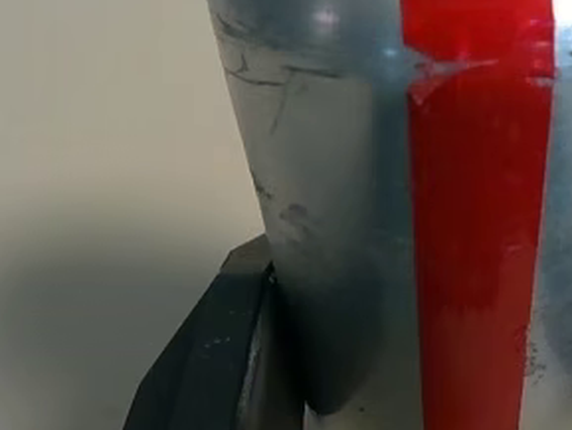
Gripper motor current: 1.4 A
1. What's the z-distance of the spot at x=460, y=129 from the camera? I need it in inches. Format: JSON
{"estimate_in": 2.6}
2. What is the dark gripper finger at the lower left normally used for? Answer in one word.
Gripping
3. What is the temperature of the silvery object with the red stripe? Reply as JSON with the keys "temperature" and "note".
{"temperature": null, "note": "The photo can't show how warm or cold it is, so I can't tell."}
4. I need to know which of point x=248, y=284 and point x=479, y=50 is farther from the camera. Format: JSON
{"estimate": "point x=248, y=284"}
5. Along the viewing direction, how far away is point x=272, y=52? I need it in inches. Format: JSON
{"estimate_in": 2.8}
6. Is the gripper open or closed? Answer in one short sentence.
I can't tell, because too little of the gripper is in view.
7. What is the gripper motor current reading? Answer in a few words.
It reads 1.4 A.
